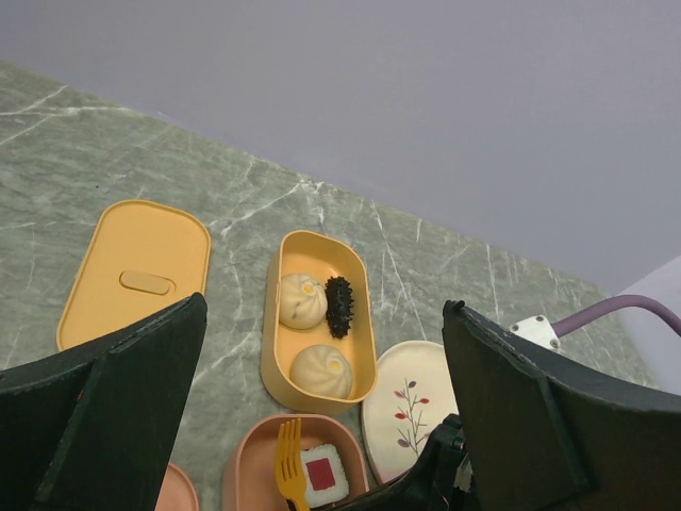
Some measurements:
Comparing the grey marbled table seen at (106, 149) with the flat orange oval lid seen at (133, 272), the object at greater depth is the grey marbled table.
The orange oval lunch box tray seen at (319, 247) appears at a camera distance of 47.7 centimetres.
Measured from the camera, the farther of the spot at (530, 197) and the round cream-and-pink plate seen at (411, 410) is the spot at (530, 197).
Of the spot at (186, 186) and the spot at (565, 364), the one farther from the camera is the spot at (186, 186).
